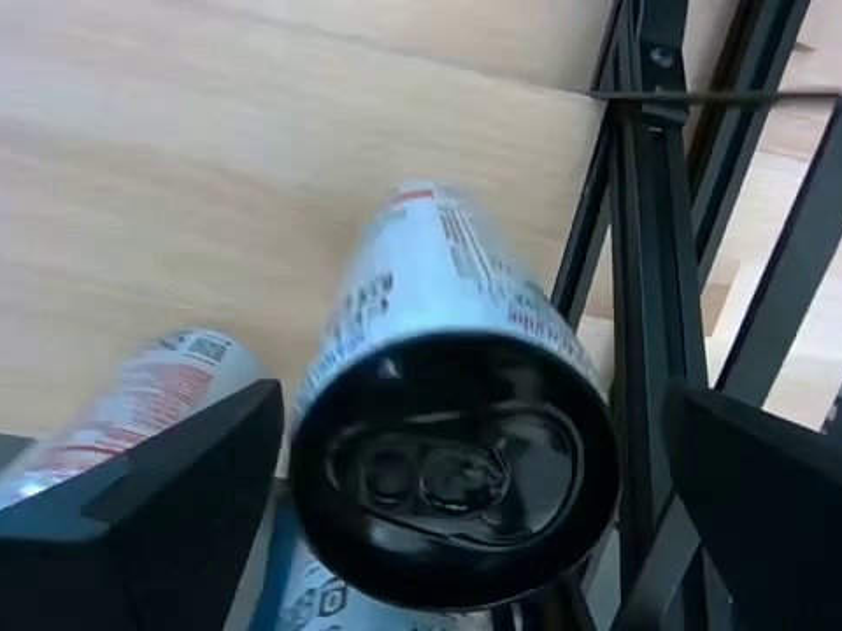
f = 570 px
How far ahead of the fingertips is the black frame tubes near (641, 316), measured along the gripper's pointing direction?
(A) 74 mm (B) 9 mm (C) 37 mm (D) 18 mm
(A) 74 mm
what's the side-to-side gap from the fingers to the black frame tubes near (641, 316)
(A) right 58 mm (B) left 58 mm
(A) right 58 mm
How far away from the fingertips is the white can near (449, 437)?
15 mm.
